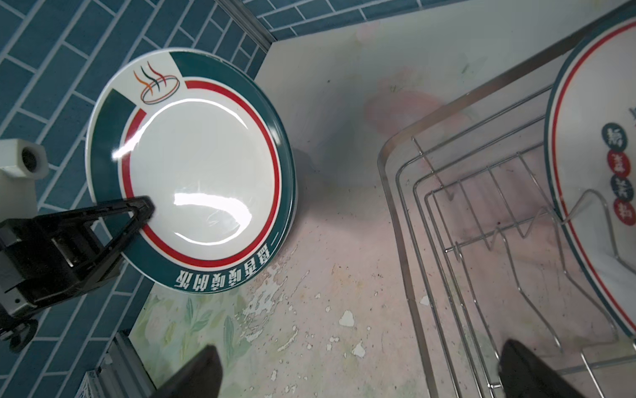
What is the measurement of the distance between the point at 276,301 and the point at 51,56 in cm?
54.4

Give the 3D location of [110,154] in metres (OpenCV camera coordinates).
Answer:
(-0.181, -0.038, 0.281)

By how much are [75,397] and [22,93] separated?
1.809 ft

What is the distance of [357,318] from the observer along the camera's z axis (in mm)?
334

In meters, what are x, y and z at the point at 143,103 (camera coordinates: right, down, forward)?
(-0.148, -0.078, 0.270)

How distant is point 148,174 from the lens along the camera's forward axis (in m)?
0.285

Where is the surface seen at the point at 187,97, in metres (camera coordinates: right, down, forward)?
(-0.110, -0.083, 0.265)

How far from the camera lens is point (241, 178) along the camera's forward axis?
0.261 m

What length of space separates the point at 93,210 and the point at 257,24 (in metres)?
0.636

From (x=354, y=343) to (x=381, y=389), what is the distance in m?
0.052

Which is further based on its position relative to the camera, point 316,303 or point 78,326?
point 78,326

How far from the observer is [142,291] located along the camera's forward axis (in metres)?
0.702

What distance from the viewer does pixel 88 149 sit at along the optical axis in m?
0.276

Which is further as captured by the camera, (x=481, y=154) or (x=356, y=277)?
(x=356, y=277)

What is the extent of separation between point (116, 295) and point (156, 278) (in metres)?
0.496

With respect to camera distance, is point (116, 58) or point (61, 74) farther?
point (116, 58)

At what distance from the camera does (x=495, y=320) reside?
0.244 m

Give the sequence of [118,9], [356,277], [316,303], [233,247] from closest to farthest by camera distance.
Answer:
1. [233,247]
2. [356,277]
3. [316,303]
4. [118,9]

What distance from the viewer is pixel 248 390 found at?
402 millimetres

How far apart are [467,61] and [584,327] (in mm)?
312

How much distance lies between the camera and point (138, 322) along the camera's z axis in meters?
0.649

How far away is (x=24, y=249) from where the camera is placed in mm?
242

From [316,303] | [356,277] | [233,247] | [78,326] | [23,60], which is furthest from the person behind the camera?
[78,326]
